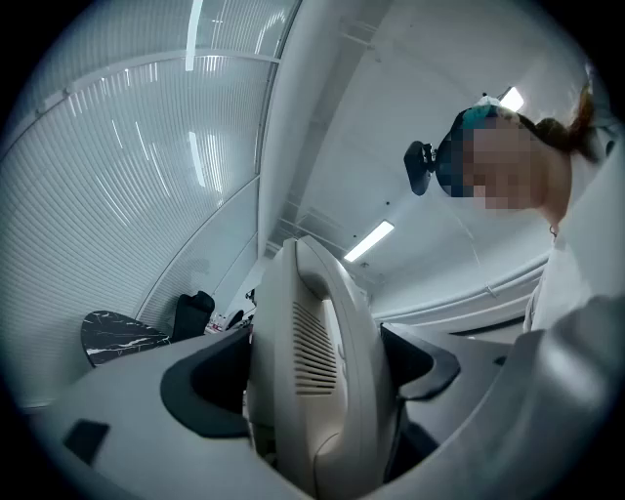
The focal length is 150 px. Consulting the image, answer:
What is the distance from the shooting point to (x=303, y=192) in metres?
2.697

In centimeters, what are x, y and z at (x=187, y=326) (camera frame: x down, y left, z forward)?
(67.2, 111.3, 99.8)

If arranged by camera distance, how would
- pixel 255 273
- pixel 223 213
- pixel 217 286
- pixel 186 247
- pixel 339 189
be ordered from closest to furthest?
pixel 186 247
pixel 223 213
pixel 217 286
pixel 339 189
pixel 255 273

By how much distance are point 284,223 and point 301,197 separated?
2.579 feet

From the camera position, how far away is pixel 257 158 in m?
1.236

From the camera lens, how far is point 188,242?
0.905 metres

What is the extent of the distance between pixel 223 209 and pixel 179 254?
0.540 metres

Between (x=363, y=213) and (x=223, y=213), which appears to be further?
(x=363, y=213)

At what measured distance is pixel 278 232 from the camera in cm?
355.8

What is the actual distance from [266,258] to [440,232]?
11.895 ft

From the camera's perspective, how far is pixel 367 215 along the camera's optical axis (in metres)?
2.512

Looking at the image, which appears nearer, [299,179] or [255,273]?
[299,179]

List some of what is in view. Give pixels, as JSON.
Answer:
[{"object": "telephone", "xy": [312, 322]}]

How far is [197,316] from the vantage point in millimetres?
1148

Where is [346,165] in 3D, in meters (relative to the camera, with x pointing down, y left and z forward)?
(-1.281, -0.498, 1.973)

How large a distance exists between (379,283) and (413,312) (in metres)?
1.731

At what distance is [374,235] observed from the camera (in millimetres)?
2073

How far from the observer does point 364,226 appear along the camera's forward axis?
2724 mm
